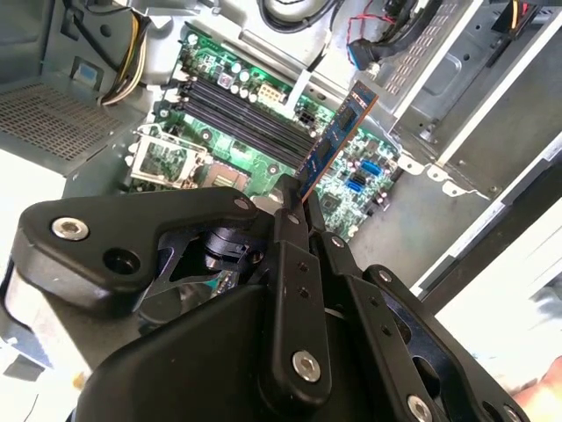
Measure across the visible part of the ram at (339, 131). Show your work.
Actual span ≈ 4.9 cm
Endpoints: (300, 191), (368, 88)
Span in pixels = √((368 − 300)² + (191 − 88)²) = 123 px
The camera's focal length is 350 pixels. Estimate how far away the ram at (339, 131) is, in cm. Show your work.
Depth = focal length × actual span / span in pixels = 350 × 4.9 / 123 = 13.9 cm
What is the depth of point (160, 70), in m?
0.32
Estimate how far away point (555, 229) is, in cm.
69.1
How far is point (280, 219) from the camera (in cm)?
12.2
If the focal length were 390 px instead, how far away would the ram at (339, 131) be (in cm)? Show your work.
Depth = focal length × actual span / span in pixels = 390 × 4.9 / 123 = 15.5 cm
